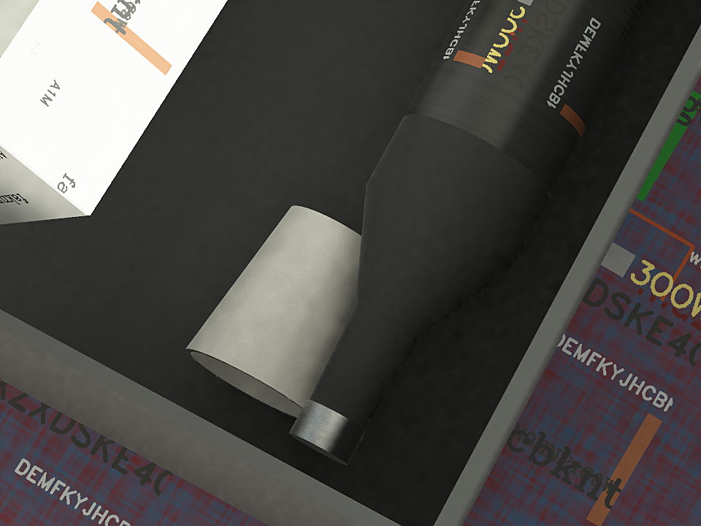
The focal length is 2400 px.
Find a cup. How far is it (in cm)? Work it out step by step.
Pixel: (284, 312)
Edges: (240, 275), (338, 338)
Apparent size = sqrt((338 - 240)**2 + (338 - 275)**2) = 117 px
Actual size ~ 5.4 cm
Distance = focal length * actual size / apparent size = 2400 * 5.4 / 117 = 110.8 cm
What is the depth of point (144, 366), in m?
1.140
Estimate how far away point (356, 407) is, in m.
1.060
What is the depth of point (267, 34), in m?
1.176
